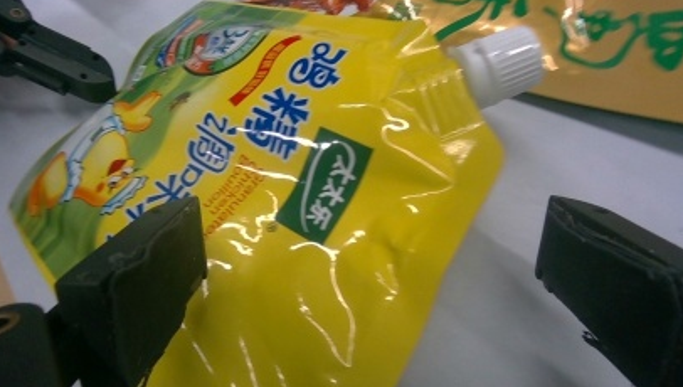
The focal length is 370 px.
[request] So how far away from us is pixel (41, 243) in this picture? I need it in cm. Answer in a sentence.
[reply] From the viewpoint of this photo, pixel (41, 243) is 14.7cm away.
[request] So how far away from us is pixel (96, 9) in this picture? I need it in cm. Answer in a sentence.
[reply] From the viewpoint of this photo, pixel (96, 9) is 24.5cm away.
[request] So how far away from us is pixel (416, 302) in this picture? I need it in cm. Answer in a sentence.
[reply] From the viewpoint of this photo, pixel (416, 302) is 11.0cm away.
[request] So how far away from us is pixel (631, 243) in this picture? I need it in cm. Answer in a sentence.
[reply] From the viewpoint of this photo, pixel (631, 243) is 6.7cm away.
